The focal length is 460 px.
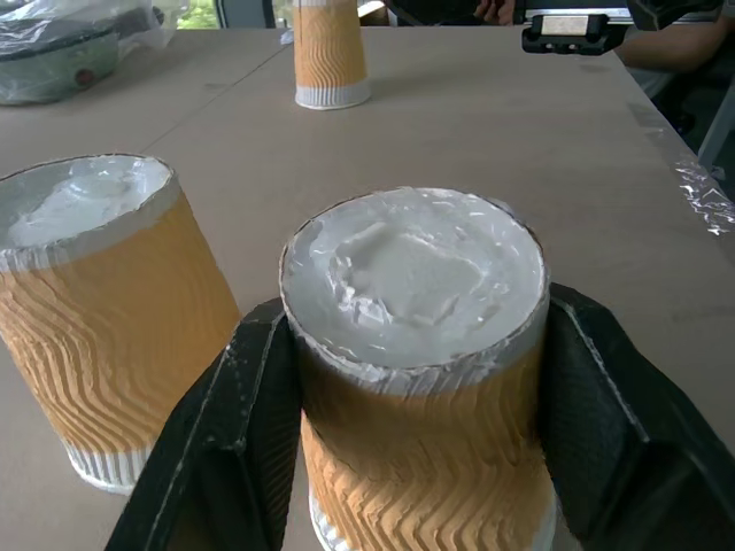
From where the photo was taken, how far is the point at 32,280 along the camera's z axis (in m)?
0.10

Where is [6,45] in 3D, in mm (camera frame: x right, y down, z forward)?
(-336, -216, 414)

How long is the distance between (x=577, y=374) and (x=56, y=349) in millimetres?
118

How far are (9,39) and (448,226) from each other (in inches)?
20.83

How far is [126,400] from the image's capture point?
12.6 centimetres

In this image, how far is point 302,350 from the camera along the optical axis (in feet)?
0.25

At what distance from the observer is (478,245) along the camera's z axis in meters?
0.08

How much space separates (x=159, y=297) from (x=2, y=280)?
34 millimetres

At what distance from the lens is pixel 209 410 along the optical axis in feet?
0.20

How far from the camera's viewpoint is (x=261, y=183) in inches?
11.50

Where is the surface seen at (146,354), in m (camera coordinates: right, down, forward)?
(-0.061, 0.021, 0.123)

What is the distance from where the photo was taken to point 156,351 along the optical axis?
0.412 feet

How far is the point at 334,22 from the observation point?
0.37m

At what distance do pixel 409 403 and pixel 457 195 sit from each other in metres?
0.04

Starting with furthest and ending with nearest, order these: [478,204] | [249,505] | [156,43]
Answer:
[156,43], [478,204], [249,505]

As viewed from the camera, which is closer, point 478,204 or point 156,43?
point 478,204

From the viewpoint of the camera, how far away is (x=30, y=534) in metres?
0.13

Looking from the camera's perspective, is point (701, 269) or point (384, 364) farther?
point (701, 269)

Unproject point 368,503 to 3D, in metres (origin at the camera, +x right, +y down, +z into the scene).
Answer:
(0.000, 0.043, 0.085)

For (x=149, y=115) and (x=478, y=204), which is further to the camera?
(x=149, y=115)

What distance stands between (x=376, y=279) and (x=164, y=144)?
339mm

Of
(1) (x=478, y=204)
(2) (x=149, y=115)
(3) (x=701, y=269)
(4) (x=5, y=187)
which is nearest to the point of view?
(1) (x=478, y=204)
